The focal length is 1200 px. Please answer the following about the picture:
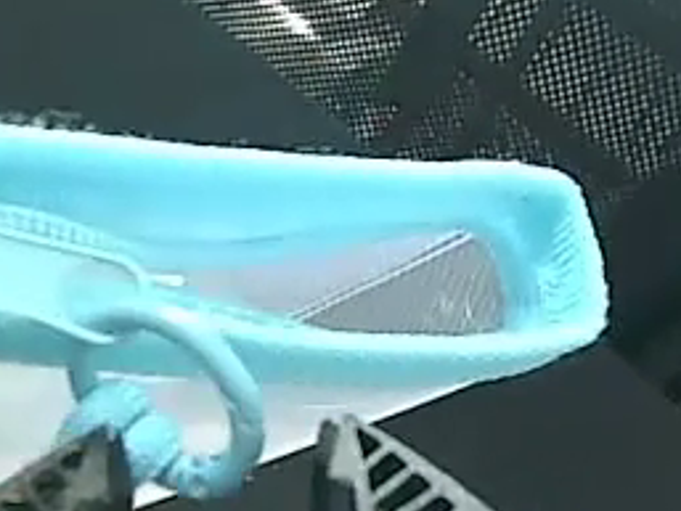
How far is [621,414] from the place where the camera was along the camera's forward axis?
47.5cm

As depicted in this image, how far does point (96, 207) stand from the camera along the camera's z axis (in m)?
0.141

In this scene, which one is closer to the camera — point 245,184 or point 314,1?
point 245,184

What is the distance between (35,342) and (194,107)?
369 mm

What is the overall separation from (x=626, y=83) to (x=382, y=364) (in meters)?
0.374

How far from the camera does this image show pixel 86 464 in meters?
0.117

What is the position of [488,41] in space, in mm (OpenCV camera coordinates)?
(64, -94, 532)

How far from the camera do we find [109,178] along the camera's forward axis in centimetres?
14.0

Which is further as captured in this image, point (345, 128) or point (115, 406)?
point (345, 128)

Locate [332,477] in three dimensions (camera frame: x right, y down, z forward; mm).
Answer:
(-1, 23, 124)

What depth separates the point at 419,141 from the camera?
57.2 centimetres

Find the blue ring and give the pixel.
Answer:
(192, 385)

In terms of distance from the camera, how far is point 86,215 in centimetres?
14.1

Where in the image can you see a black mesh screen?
(507,1)

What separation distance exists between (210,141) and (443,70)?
123 millimetres

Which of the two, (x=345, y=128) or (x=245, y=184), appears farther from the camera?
(x=345, y=128)

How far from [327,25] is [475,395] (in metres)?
0.211

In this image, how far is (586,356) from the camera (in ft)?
1.616

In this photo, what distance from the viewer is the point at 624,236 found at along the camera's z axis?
0.548 m
